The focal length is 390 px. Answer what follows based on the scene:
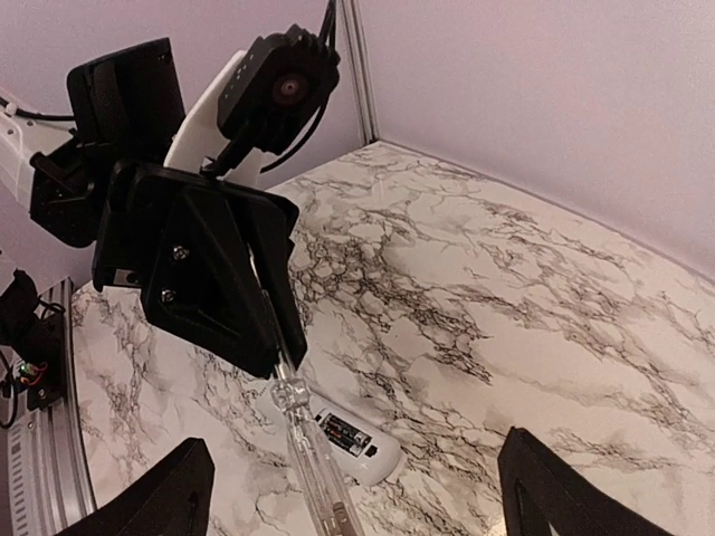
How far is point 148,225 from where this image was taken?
0.151 metres

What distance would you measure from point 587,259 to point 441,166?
1.091ft

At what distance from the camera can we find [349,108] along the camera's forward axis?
33.28 inches

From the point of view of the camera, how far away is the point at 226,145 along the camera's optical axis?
6.52 inches

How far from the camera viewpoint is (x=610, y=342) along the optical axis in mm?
329

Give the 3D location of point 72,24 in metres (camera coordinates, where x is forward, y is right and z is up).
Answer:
(0.424, -0.448, 0.391)

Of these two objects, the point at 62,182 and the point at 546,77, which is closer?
the point at 62,182

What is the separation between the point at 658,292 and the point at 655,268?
0.150 ft

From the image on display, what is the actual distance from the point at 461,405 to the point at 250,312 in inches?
10.08

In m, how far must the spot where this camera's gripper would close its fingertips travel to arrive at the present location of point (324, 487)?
0.018

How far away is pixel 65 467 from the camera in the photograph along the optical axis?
0.301m

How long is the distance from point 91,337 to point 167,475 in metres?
0.519

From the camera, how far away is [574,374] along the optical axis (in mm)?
314

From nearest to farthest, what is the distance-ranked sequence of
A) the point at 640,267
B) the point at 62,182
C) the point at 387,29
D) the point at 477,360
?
the point at 62,182, the point at 477,360, the point at 640,267, the point at 387,29

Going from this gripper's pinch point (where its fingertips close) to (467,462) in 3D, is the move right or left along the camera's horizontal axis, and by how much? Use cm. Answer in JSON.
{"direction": "right", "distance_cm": 9.4}

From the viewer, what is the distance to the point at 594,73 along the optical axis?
0.400 m

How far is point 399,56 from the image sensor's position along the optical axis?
2.260ft

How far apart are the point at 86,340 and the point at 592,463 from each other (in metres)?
0.622

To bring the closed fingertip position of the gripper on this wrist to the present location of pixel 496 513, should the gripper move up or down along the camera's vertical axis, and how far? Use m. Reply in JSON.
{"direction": "down", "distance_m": 0.136}

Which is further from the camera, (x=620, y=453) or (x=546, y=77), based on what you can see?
(x=546, y=77)

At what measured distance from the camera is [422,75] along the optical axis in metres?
0.670

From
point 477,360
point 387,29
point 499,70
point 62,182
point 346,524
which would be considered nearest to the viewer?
point 346,524

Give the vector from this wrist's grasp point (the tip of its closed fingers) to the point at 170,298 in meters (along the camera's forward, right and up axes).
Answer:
(0.059, -0.079, 0.037)

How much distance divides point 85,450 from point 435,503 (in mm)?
361

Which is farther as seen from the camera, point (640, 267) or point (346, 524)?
point (640, 267)

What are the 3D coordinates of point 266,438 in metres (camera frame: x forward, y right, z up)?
(0.322, -0.075, -0.157)

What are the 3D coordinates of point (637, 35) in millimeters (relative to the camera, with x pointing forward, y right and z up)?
(320, 354, 283)
